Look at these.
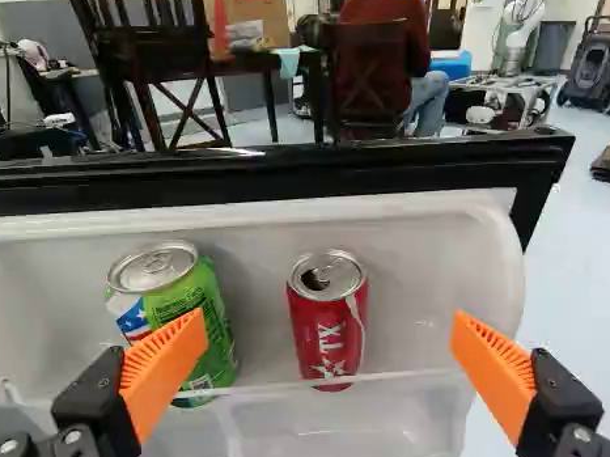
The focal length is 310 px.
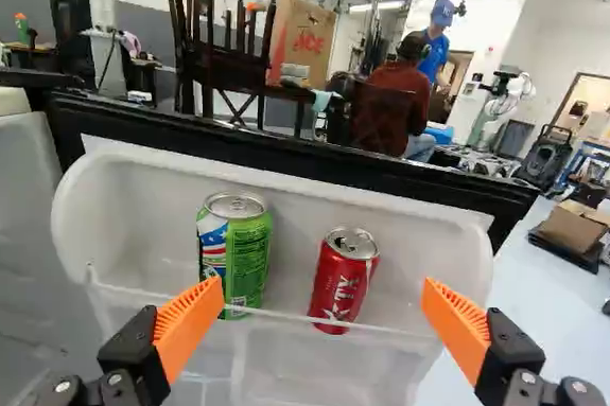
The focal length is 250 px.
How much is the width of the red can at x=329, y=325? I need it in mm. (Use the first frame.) approximately 51mm
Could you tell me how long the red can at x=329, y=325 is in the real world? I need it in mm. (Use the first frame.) approximately 93mm
